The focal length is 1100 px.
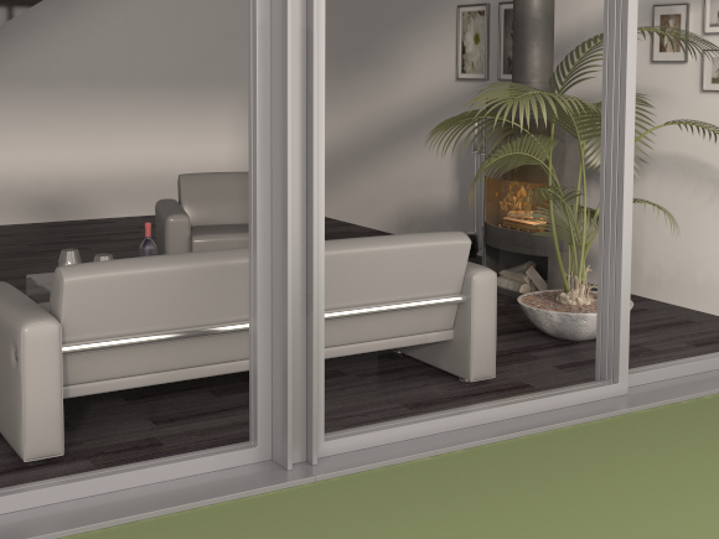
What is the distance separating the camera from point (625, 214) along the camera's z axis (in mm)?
4669

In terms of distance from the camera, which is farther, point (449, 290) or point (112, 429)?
point (449, 290)

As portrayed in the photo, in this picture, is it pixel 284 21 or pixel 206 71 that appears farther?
pixel 206 71

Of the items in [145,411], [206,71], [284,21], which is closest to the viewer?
[284,21]

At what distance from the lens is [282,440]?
399 centimetres

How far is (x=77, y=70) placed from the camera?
10.1m

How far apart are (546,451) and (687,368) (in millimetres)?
1246

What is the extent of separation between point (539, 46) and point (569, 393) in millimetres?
2801

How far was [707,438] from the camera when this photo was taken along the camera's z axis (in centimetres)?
433

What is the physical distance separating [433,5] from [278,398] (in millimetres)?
5419

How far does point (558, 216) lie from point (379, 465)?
7.39ft

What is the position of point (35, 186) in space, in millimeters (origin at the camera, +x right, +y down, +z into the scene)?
(-2931, -761, 10094)

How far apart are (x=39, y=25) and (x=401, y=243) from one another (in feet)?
20.8

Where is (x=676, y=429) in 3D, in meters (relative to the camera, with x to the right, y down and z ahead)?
(1.27, 0.64, 4.44)

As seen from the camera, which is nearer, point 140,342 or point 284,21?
point 284,21

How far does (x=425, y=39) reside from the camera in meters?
8.82

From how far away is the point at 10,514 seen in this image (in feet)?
11.9

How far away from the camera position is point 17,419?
4.05 meters

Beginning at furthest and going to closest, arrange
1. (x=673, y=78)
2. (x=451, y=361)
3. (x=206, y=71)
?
1. (x=206, y=71)
2. (x=673, y=78)
3. (x=451, y=361)

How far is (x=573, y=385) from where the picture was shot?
16.3 feet

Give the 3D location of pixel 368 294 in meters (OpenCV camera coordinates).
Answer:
(0.04, 0.10, 4.72)

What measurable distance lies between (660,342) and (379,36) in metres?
4.59

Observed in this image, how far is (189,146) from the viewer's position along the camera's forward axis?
1075 centimetres
